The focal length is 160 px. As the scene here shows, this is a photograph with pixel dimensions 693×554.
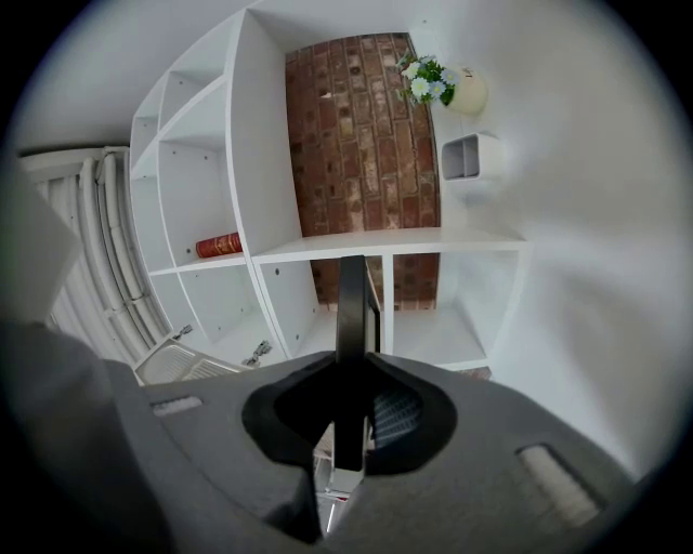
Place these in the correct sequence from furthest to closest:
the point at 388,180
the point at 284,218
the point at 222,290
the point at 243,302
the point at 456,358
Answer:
the point at 243,302, the point at 222,290, the point at 388,180, the point at 284,218, the point at 456,358

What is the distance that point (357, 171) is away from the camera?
485 mm

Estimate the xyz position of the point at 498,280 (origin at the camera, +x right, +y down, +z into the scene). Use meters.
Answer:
(0.326, 0.014, 0.284)

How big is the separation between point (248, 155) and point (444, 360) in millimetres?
635

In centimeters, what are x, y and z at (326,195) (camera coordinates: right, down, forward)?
(-7.7, -27.3, 52.9)

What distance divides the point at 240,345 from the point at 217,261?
300 mm

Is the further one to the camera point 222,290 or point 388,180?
point 222,290

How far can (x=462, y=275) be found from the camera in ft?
1.456

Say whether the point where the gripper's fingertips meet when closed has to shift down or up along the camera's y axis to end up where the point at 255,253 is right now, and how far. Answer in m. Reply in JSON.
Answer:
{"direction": "up", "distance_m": 0.096}

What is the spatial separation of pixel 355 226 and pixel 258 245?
335 mm

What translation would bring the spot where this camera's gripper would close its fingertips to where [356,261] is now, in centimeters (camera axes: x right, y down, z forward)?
(1.3, -6.3, 1.0)

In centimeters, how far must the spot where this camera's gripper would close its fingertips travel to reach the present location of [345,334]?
1.8

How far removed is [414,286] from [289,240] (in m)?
0.468

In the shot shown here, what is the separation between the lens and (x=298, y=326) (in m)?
0.436

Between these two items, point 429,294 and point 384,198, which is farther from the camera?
point 429,294

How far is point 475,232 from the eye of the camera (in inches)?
12.02

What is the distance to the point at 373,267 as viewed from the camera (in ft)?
1.965

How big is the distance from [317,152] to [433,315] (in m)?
0.676

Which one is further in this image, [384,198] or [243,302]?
[243,302]

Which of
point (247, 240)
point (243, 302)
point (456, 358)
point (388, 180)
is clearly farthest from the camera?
point (243, 302)

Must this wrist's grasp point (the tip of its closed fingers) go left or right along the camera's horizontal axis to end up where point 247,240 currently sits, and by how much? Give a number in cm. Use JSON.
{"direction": "left", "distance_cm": 19.1}

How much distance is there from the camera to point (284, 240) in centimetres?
41.9

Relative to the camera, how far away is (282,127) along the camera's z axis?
37.3cm

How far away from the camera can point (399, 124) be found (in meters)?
0.406

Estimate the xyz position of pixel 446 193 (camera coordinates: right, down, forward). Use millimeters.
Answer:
(277, -232, 397)

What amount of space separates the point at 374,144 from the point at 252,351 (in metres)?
0.754

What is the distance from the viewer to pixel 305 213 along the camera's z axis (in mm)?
562
